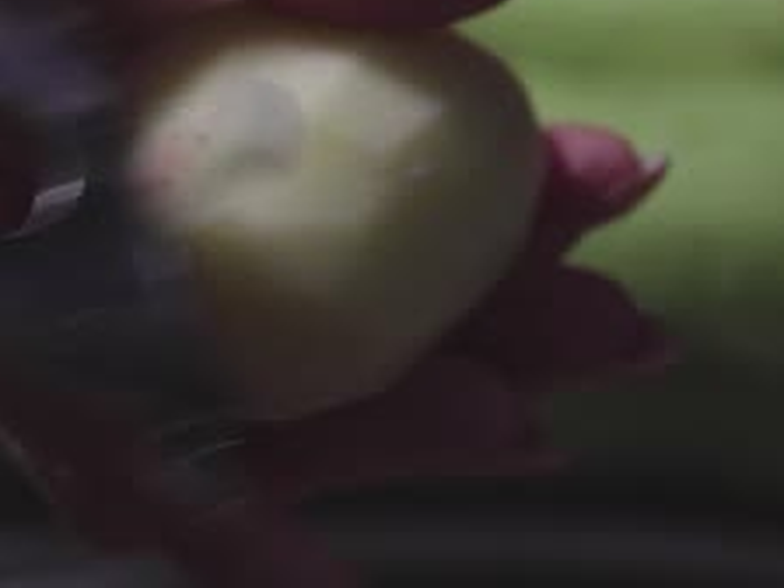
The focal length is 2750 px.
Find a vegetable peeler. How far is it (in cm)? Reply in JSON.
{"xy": [1, 278], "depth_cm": 31.9}
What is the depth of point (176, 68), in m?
0.346
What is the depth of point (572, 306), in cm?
36.9
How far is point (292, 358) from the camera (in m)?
0.336
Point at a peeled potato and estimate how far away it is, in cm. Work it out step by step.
Pixel: (334, 194)
Edges: (152, 57), (474, 302)
Apparent size = √((474 − 152)² + (302 − 57)²) = 405 px
True size ≈ 5.0 cm
Distance = focal length × true size ÷ apparent size = 2750 × 5.0 ÷ 405 = 34.0 cm
